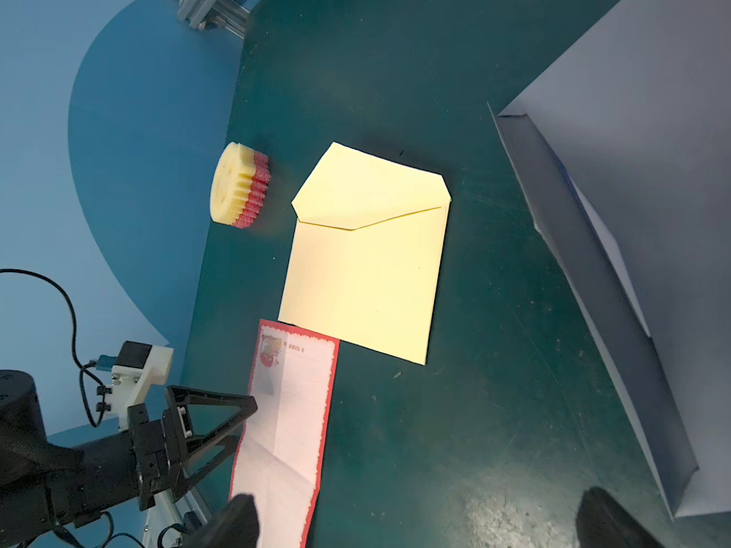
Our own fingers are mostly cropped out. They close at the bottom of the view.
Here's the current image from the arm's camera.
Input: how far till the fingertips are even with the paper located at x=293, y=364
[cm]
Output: 24.8 cm.
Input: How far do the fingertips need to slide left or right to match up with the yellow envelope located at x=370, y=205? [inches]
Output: 1.3 in left.
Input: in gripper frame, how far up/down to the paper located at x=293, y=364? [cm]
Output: 12.7 cm down.
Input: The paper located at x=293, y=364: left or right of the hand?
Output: Left.
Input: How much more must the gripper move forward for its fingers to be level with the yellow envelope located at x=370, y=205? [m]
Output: 0.253 m.
